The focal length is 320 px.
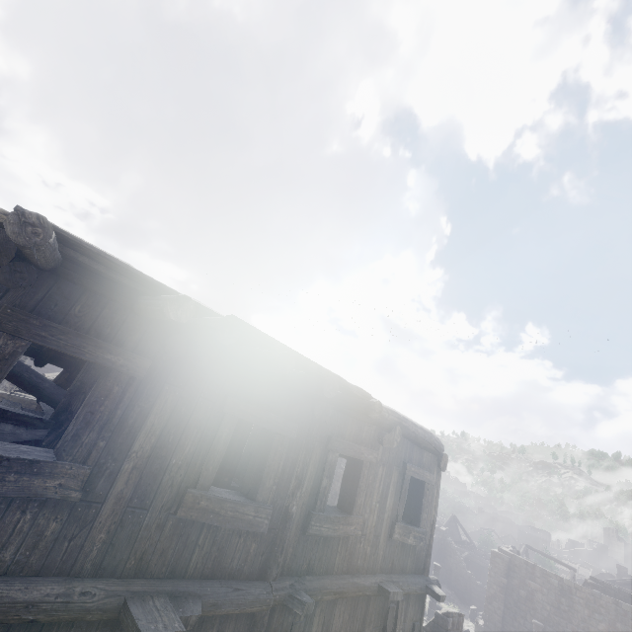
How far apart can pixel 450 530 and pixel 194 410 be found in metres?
56.4

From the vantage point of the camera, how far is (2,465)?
2648 millimetres

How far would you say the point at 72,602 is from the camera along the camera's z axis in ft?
9.20

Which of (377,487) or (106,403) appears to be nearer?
(106,403)

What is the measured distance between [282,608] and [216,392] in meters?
3.19

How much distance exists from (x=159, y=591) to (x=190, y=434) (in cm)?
155

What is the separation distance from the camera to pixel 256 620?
13.5 feet

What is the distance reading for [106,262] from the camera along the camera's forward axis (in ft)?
8.34

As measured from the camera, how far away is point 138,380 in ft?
11.4

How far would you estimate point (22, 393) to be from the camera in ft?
53.7

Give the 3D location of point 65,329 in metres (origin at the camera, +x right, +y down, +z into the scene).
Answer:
(-2.41, 0.13, 3.04)

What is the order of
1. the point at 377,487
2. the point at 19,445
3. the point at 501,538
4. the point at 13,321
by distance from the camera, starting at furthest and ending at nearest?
the point at 501,538 > the point at 377,487 > the point at 19,445 > the point at 13,321

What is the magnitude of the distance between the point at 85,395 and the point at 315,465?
5059 millimetres

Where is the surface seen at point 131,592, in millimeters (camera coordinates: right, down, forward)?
(-1830, 2743, 3141)

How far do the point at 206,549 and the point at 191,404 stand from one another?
1.76 meters

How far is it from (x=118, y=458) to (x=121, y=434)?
0.80ft

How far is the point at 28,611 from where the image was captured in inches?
103

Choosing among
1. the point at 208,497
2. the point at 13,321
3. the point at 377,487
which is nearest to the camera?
the point at 13,321

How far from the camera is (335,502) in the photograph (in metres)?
31.2

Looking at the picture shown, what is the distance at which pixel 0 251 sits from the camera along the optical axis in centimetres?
278

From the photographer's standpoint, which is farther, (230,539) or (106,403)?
(230,539)

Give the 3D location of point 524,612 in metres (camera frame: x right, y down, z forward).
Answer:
(15.27, 21.70, 23.11)

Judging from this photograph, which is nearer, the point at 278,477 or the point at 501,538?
the point at 278,477
